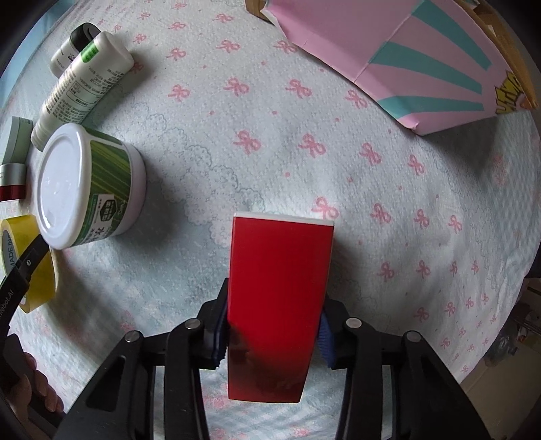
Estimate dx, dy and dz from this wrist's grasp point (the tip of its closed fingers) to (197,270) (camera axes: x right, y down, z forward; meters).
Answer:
(-0.058, -0.004, 0.025)

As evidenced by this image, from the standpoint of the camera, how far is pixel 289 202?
5.76 inches

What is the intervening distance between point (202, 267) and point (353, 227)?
0.387 ft

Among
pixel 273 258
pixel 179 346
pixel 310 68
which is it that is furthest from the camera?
pixel 310 68

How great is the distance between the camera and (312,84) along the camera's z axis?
0.438 feet

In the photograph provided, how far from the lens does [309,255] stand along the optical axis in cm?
8.7

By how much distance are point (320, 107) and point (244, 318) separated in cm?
14.9

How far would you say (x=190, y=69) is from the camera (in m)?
0.138

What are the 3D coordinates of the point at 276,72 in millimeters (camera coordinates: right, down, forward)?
(5, -127, 136)

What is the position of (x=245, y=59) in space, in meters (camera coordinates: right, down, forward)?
(-0.021, -0.146, 0.135)

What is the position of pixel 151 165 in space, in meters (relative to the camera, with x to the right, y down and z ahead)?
(-0.100, -0.053, 0.149)

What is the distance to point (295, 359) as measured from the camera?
0.093 m

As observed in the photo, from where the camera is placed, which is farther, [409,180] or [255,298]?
[409,180]

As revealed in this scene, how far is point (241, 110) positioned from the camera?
0.140 m

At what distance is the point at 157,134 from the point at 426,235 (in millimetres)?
246

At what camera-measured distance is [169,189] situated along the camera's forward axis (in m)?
0.150

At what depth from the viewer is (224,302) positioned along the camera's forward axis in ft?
0.310

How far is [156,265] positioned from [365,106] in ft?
0.707

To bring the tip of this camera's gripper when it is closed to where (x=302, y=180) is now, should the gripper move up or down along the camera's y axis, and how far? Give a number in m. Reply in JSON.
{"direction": "up", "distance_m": 0.070}

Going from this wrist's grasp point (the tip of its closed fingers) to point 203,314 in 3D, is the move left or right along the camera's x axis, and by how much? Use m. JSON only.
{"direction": "left", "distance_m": 0.032}

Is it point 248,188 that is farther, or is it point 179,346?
point 248,188

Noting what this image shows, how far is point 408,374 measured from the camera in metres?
0.049

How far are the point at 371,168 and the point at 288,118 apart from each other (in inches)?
2.83

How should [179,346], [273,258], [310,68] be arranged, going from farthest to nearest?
[310,68], [273,258], [179,346]

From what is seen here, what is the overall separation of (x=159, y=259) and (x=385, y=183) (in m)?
0.190

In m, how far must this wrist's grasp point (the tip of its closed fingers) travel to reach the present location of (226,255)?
0.043

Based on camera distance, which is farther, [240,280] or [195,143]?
[195,143]
